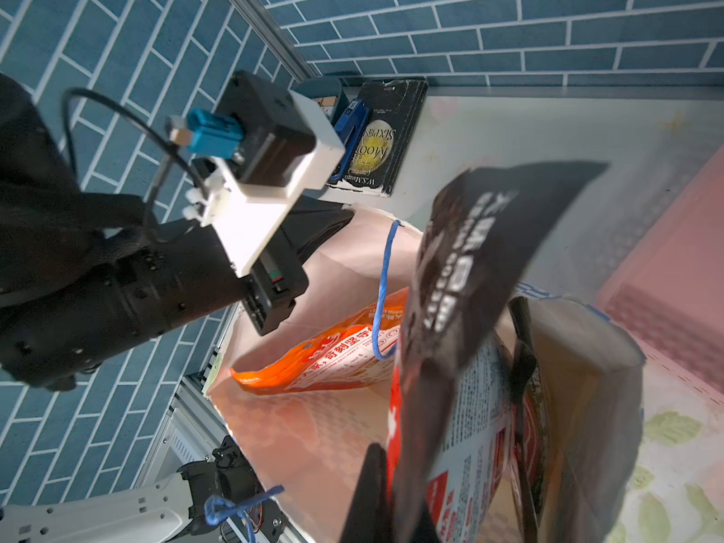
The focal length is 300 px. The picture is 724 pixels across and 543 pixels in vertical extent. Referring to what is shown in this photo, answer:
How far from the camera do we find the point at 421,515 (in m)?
0.060

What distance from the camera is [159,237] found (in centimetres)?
14.8

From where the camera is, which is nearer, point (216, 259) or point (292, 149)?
point (292, 149)

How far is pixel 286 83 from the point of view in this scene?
73.1cm

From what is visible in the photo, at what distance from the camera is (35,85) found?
0.453m

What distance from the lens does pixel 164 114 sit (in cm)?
57.4

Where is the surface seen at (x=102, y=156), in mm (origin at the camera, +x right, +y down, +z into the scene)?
(-418, -172, 523)

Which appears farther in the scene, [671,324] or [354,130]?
[354,130]

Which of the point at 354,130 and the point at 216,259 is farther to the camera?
the point at 354,130

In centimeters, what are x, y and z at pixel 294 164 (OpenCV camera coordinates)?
(-2.8, -4.2, 13.2)

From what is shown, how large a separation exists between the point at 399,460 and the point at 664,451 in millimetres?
418

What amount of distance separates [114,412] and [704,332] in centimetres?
96.2

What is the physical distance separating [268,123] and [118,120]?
58.0cm

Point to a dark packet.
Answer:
(471, 263)

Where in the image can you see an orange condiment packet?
[331,362]

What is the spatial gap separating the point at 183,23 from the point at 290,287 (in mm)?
621

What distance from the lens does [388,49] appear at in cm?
57.7

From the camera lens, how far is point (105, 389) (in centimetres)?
62.3

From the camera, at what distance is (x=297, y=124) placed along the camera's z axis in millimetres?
123
